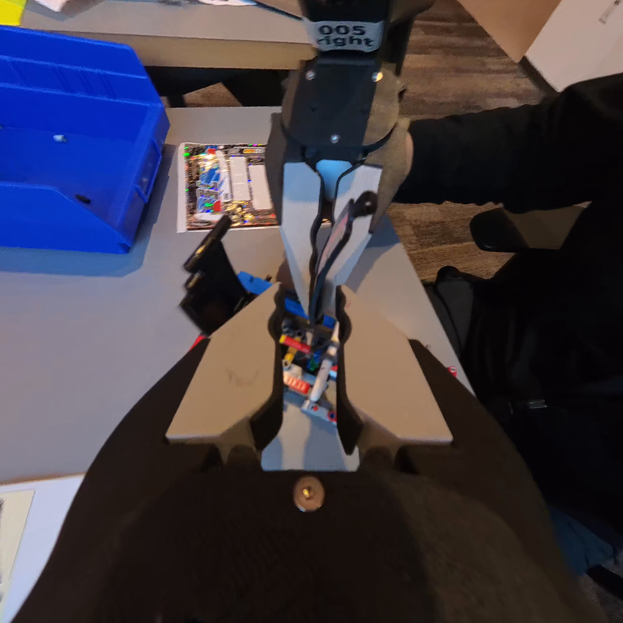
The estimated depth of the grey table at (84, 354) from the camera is 9.6 inches.
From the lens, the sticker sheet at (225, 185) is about 13.9 inches away.
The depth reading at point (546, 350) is 11.5 inches.
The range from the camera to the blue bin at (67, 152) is 13.3 inches.
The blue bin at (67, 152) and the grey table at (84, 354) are 11.1 inches apart.
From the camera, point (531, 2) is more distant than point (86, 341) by 81.1 inches.
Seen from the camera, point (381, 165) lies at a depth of 6.5 inches.
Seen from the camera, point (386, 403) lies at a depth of 2.8 inches.
